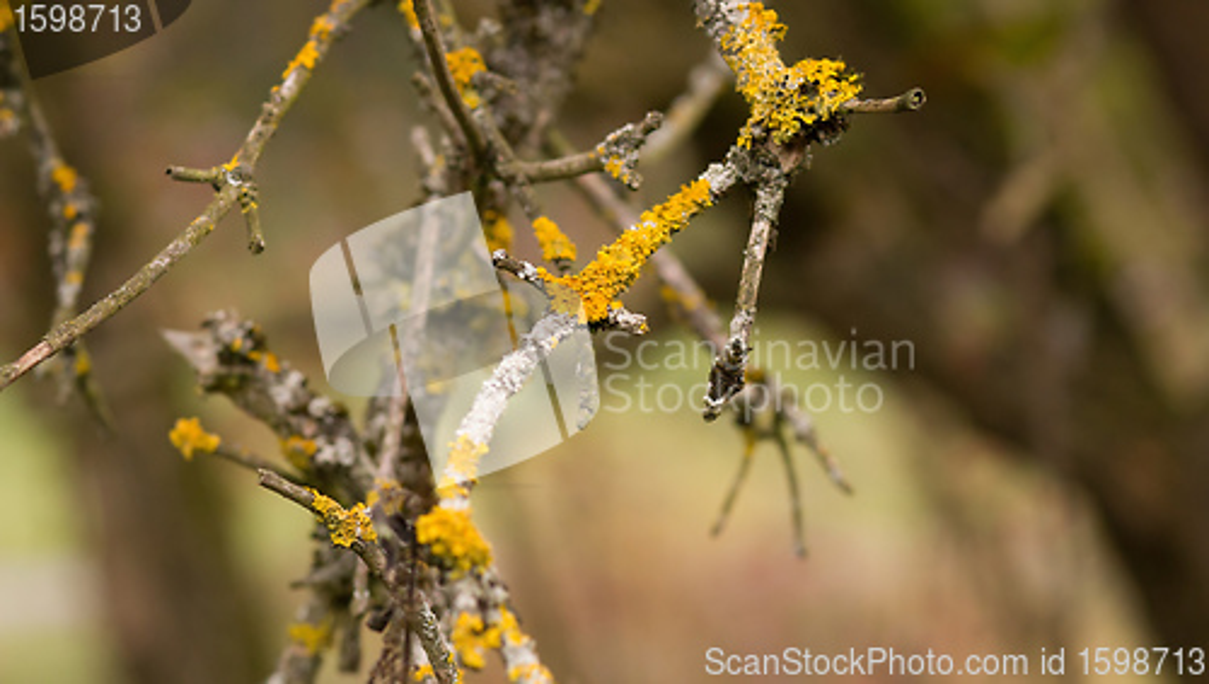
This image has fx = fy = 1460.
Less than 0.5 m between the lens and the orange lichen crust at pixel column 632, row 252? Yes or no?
Yes
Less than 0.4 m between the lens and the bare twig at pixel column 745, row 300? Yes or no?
Yes
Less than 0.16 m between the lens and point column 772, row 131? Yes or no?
No
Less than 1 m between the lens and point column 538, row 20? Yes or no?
Yes
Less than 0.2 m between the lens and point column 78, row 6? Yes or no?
No
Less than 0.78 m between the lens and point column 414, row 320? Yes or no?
Yes
